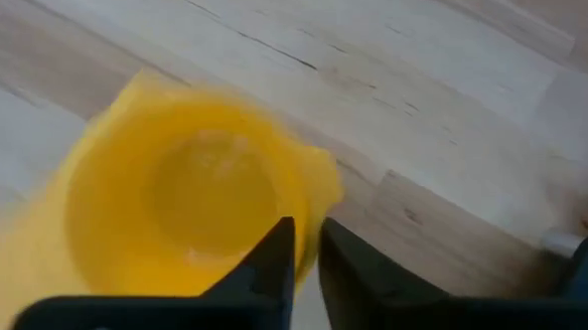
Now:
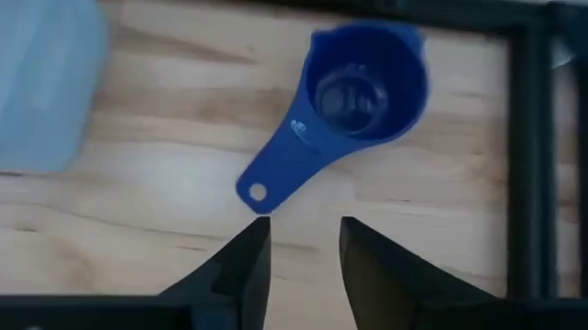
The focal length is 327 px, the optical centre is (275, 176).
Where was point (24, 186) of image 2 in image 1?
out of view
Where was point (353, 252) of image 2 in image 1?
on the gripper
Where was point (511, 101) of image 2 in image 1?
out of view
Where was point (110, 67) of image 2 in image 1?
out of view
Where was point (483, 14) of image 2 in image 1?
out of view
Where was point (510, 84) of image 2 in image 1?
out of view
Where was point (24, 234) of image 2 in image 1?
out of view
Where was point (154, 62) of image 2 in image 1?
out of view
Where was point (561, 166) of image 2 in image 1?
out of view
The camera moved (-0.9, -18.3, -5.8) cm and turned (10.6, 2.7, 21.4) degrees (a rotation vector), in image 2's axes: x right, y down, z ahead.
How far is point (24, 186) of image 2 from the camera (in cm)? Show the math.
In image 1: out of view, so can't triangulate
Depth ≈ 21.6 cm
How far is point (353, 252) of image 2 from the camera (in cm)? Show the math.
In image 1: it moves with the camera, so can't triangulate
Depth ≈ 9.1 cm
